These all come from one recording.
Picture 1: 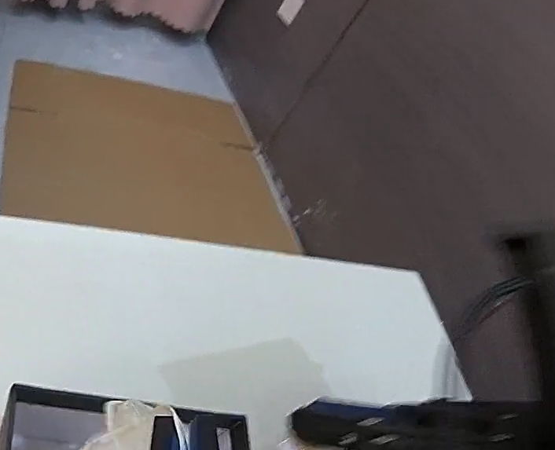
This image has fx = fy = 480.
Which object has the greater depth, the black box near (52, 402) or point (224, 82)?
point (224, 82)
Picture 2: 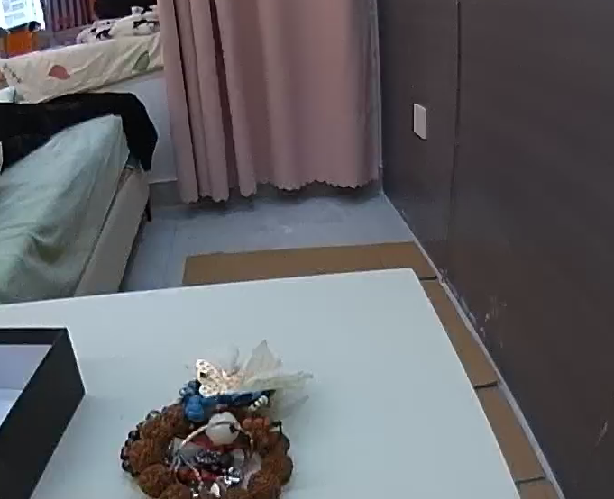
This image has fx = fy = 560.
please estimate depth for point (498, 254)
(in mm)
1101
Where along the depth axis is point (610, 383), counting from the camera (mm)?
700
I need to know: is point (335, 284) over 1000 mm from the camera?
No.
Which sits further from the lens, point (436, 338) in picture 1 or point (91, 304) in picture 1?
point (436, 338) in picture 1
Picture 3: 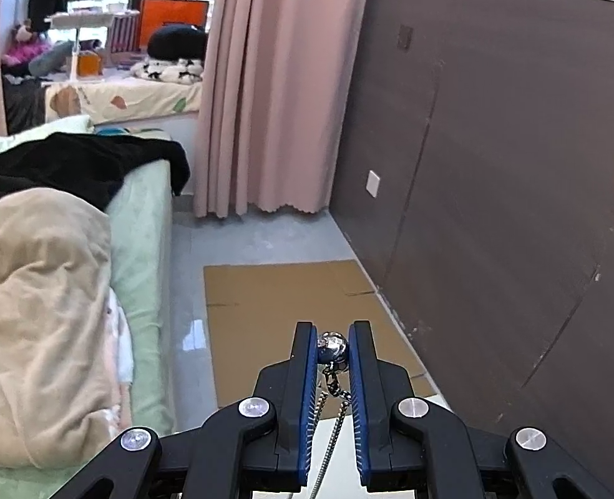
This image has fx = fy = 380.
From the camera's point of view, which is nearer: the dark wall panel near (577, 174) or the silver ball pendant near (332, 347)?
silver ball pendant
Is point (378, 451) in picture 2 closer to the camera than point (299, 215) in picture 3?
Yes.
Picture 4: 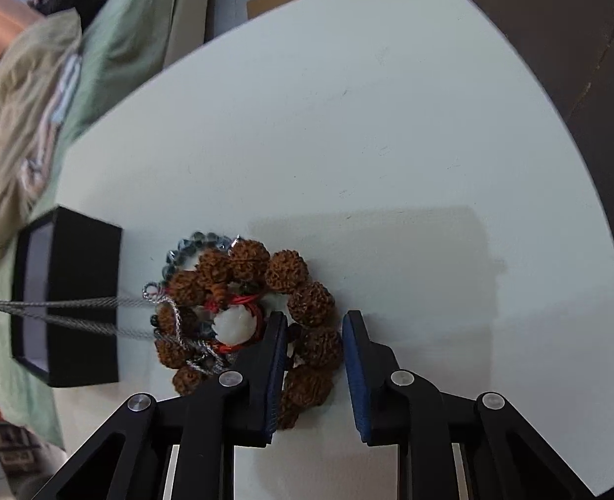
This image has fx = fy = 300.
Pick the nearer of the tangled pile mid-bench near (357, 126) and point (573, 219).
point (573, 219)
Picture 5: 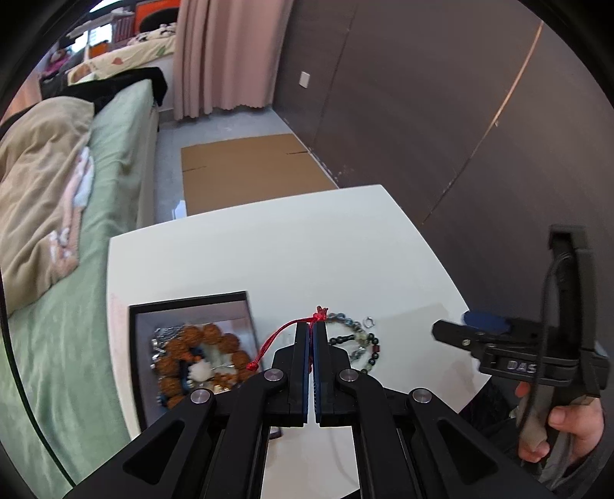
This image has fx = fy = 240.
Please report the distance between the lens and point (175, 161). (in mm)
976
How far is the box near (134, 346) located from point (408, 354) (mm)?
272
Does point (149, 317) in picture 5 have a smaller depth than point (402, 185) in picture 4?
No.
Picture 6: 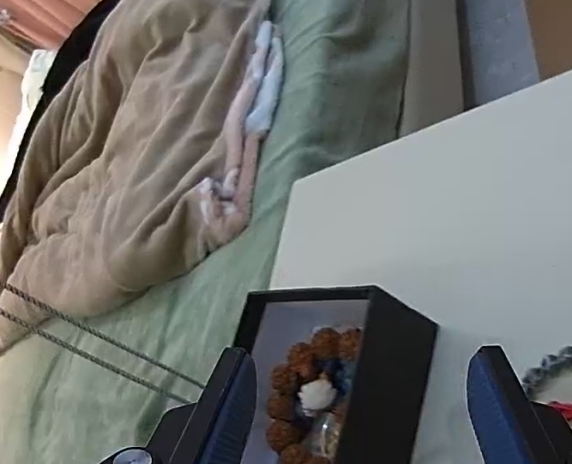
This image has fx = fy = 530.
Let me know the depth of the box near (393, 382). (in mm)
251
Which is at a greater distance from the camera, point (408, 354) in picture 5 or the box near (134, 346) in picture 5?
point (408, 354) in picture 5
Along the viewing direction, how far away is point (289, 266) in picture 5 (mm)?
270
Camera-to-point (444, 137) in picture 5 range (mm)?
531
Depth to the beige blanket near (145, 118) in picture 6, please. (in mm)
675
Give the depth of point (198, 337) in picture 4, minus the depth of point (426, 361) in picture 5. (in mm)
-102
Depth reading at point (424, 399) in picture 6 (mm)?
266
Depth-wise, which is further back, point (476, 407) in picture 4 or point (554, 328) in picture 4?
point (554, 328) in picture 4
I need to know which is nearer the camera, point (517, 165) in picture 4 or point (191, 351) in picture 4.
point (517, 165) in picture 4
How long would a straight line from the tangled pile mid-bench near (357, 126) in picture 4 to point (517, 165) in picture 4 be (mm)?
79
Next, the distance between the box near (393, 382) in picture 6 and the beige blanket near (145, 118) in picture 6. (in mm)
536
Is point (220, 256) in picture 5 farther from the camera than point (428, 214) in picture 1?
No.
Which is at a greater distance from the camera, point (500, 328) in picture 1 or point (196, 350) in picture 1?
point (500, 328) in picture 1
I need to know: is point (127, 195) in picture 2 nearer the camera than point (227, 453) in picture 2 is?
No.
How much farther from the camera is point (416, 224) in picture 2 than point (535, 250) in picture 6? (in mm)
1412
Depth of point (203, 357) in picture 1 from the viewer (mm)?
283
